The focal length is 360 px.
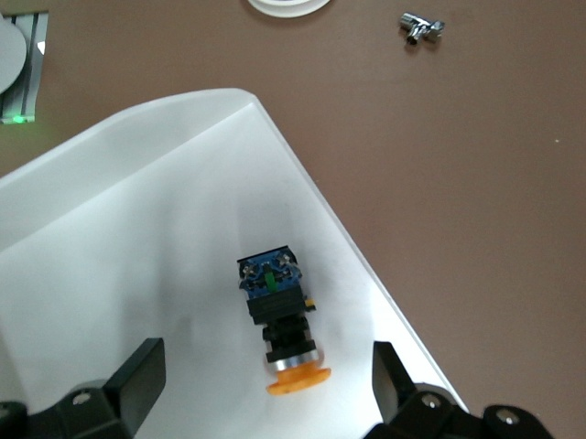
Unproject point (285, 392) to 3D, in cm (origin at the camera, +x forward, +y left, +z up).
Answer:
(20.2, 0.6, -9.9)

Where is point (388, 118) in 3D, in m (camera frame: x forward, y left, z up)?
(0.475, -0.125, 0.138)

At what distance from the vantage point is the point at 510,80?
0.469 metres

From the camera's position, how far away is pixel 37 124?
52.5 cm

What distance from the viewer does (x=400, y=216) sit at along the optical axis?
0.444 metres

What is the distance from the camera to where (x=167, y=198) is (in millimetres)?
258

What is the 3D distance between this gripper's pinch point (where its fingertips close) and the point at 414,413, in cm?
7.9

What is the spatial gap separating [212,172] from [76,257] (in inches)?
4.53

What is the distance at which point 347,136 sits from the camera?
47.5 cm

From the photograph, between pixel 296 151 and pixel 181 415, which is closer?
pixel 181 415

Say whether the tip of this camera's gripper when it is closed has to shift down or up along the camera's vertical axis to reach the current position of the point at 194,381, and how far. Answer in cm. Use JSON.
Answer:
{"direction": "down", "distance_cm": 4.6}

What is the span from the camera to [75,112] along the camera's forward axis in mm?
522

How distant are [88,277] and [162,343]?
13.6 cm

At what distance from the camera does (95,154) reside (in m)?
0.221

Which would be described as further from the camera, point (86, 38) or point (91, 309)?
point (86, 38)

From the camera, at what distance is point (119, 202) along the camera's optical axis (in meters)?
0.259

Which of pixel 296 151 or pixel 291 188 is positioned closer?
pixel 291 188

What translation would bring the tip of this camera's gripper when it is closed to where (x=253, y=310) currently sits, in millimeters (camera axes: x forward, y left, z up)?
(45, 14, 7)

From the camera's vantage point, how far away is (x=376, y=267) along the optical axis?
434mm

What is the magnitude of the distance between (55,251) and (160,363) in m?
0.164

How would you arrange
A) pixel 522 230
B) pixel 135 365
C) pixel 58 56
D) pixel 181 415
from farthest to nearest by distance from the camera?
1. pixel 58 56
2. pixel 522 230
3. pixel 181 415
4. pixel 135 365

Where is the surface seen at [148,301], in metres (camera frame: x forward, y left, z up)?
(0.244, 0.101, -0.056)

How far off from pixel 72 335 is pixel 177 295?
0.076 metres

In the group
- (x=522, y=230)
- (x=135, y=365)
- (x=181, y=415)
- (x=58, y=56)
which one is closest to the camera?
(x=135, y=365)

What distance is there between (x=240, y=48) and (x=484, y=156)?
374mm

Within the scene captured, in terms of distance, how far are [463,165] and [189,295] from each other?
0.375m

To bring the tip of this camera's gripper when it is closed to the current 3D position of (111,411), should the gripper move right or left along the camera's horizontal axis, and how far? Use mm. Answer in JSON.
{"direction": "left", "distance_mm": 44}
